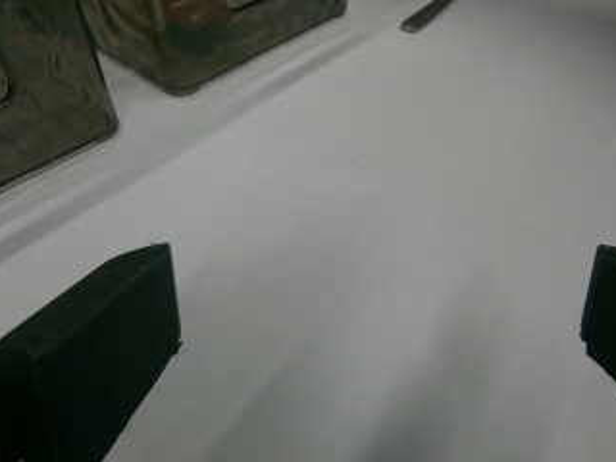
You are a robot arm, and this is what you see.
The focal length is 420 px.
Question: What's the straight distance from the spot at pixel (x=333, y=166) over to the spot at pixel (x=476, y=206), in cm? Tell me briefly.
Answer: Just about 6.7 centimeters.

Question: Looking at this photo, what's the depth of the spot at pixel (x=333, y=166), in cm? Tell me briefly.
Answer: Estimated at 19.2 centimeters.

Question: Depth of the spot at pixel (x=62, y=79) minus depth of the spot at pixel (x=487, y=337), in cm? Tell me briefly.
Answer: 2.5 centimeters behind.

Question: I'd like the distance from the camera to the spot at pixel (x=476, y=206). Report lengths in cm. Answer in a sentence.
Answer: I'd say 18.0 centimeters.

